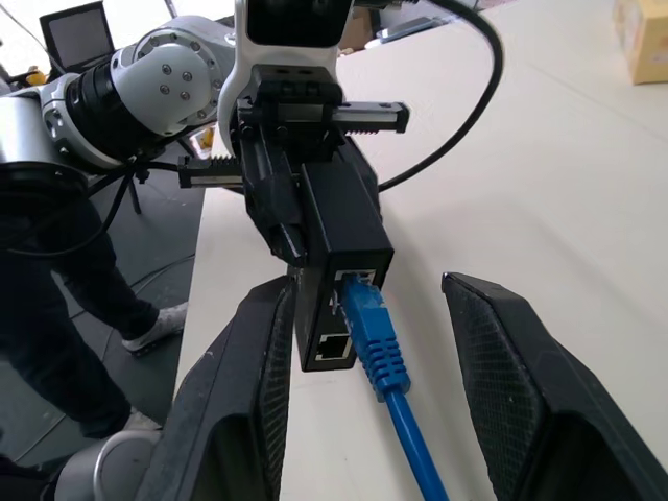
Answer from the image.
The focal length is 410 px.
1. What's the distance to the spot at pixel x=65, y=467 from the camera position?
roughly 35.0 cm
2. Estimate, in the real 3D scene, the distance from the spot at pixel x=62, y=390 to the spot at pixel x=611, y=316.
roughly 102.2 cm
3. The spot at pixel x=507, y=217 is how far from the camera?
roughly 29.3 cm
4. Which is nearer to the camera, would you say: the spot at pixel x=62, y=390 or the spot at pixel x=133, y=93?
the spot at pixel x=133, y=93
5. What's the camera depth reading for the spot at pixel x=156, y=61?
roughly 22.3 cm
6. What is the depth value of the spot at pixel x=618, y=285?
roughly 23.3 cm
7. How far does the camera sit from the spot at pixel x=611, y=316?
roughly 22.1 cm
